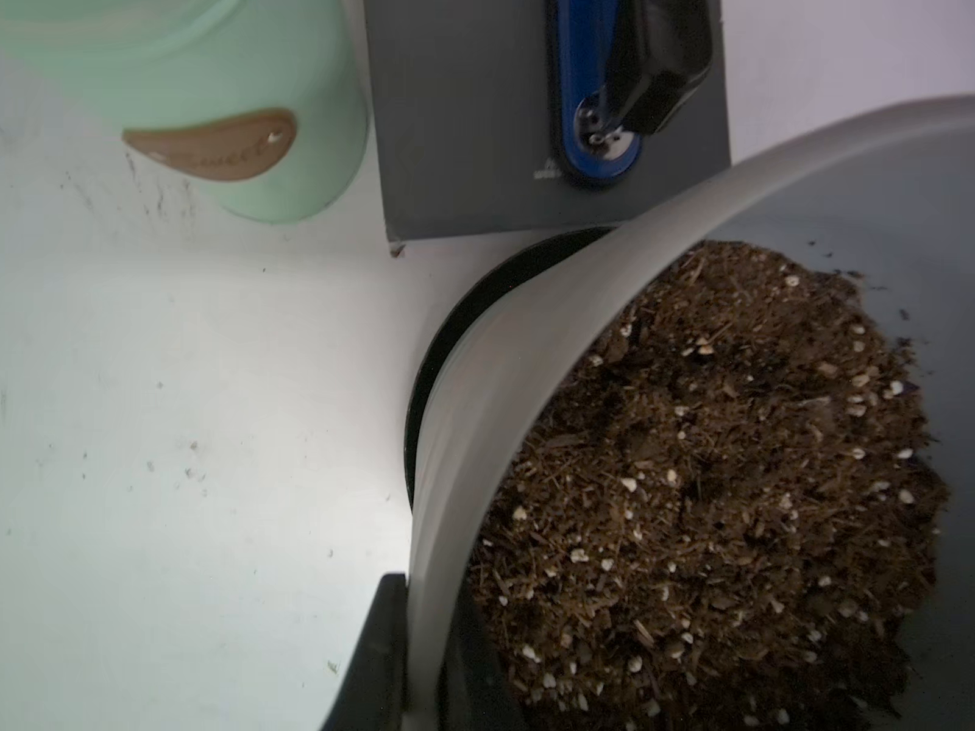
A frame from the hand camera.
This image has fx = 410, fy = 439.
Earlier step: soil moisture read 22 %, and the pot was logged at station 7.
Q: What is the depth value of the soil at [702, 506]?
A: 5.3 in
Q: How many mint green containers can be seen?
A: Just one
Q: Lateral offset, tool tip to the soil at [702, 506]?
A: right: 3.6 in
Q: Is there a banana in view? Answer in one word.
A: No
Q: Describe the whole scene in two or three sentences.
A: A pale container holding dark brown potting mix with white specks fills the right side of the view, above a white surface scattered with small bits of debris. At the top left is a mint green container with a brown label, and next to it is a dark grey flat object with a blue and black part on top.
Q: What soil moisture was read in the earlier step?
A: 22 %
